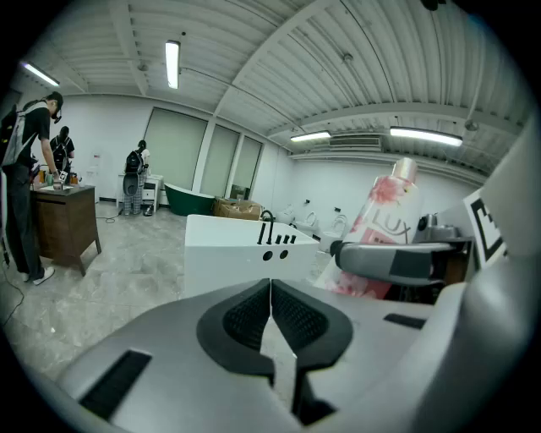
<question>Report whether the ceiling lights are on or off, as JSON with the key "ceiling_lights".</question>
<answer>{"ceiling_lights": "on"}</answer>
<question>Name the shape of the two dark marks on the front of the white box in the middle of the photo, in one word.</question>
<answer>Round</answer>
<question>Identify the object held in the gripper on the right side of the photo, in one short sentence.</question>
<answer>It is a pink and white bottle with a floral design and the letters LUX on it.</answer>
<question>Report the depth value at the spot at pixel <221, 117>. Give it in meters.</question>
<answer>2.85 m.</answer>
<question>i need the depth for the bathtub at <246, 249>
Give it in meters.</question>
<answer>1.03 m.</answer>
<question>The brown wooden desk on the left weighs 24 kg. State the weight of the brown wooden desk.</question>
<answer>The brown wooden desk weighs 24 kg.</answer>
